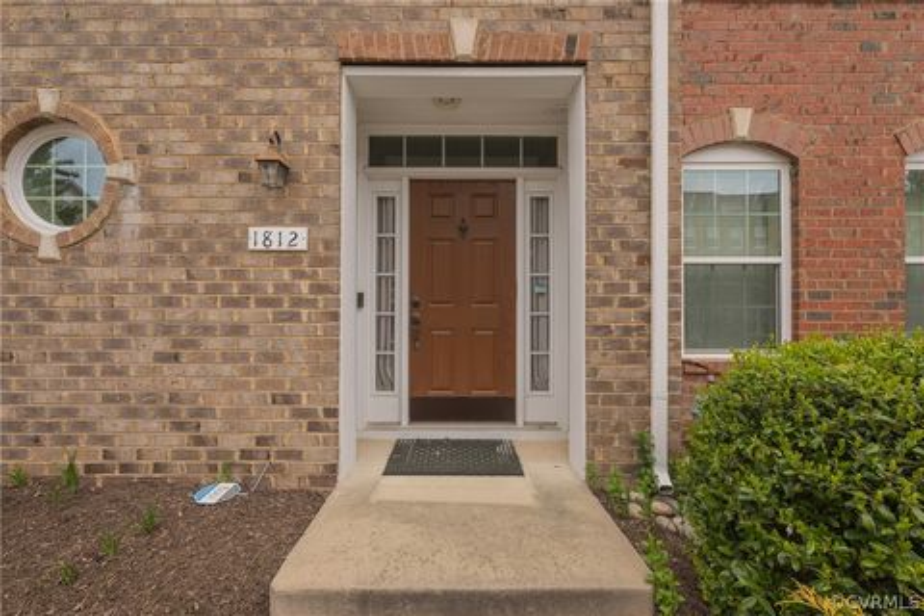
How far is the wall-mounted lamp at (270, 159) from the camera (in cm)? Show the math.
Edge pixels: (270, 133), (284, 187)
Actual span ≈ 36.8 cm
Span in pixels = sqrt((284 - 270)^2 + (187 - 133)^2) = 56 px
Focal length ≈ 530 px
Distance = focal length * actual span / span in pixels = 530 * 36.8 / 56 = 348.3 cm
